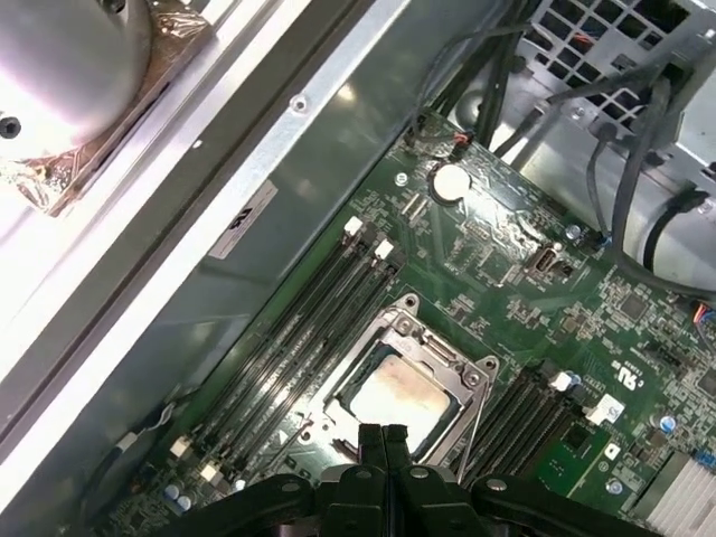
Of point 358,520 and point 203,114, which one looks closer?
point 358,520

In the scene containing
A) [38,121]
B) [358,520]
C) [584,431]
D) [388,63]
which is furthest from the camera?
[38,121]

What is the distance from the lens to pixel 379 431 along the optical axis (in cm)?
14.8

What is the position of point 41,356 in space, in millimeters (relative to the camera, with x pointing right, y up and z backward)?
(-71, -19, -100)

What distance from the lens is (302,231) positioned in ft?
0.72

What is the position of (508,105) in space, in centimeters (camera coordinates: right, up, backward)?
(9.4, 10.3, -27.2)

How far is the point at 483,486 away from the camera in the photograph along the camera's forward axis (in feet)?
0.36

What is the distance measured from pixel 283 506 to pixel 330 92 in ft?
0.31

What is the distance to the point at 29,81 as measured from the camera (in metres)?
0.23

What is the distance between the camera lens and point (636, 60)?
215mm

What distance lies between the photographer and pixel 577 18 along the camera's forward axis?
217 mm

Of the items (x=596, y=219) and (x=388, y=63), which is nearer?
(x=388, y=63)

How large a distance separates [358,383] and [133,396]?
113mm

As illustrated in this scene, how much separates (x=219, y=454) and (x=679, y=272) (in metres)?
0.28

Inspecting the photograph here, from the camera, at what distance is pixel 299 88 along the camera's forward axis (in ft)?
0.34

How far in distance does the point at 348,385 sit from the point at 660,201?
0.21 m

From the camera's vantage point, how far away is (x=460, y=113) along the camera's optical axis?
271 mm
